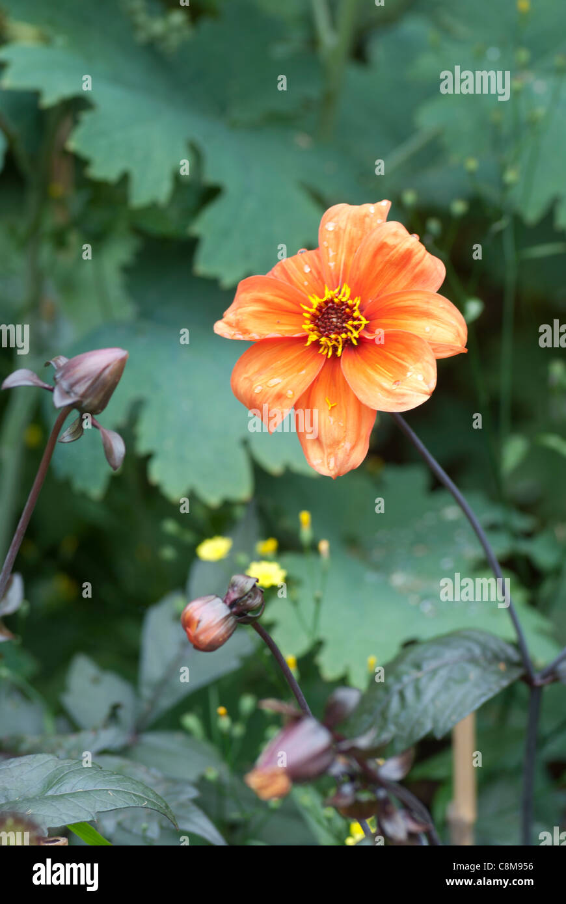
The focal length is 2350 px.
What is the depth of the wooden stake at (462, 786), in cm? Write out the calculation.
Endpoints: (467, 716), (461, 845)
True size ≈ 5.8 cm
Size in pixels = √((467 − 461)² + (845 − 716)²) = 129 px
Distance from the camera = focal length × true size / size in pixels = 2350 × 5.8 / 129 = 105.7 cm
